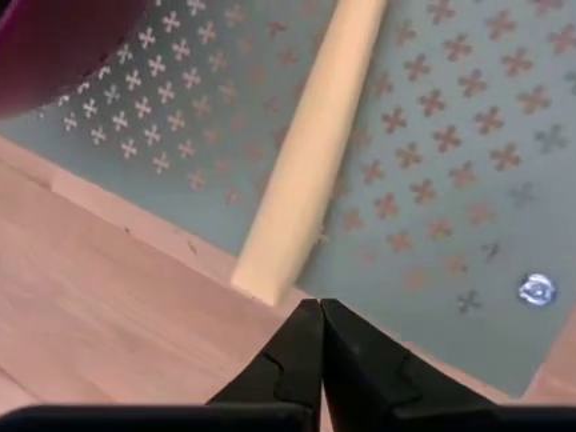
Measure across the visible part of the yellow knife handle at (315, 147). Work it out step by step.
Physical size ≈ 1.8 cm
Endpoints: (286, 136), (342, 158)
Apparent size = √((342 − 286)² + (158 − 136)²) = 60 px
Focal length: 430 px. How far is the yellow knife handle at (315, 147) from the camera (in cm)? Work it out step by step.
Depth = focal length × physical size ÷ apparent size = 430 × 1.8 ÷ 60 = 12.9 cm
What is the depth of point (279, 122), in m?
0.141
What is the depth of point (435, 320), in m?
0.126
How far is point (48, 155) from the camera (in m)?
0.183
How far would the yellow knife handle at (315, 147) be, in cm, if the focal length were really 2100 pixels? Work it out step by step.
Depth = focal length × physical size ÷ apparent size = 2100 × 1.8 ÷ 60 = 63.0 cm
